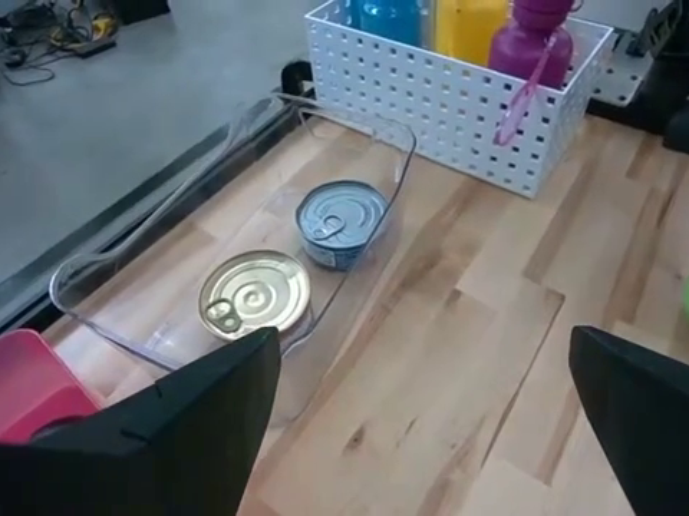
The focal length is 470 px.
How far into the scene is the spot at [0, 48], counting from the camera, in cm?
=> 261.0 centimeters
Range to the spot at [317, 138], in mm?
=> 556 millimeters
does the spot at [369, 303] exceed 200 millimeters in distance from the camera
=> yep
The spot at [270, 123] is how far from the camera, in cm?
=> 55.8 centimeters
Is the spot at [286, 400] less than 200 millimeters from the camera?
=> nope
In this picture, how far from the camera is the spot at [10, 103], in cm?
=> 233.7 centimeters
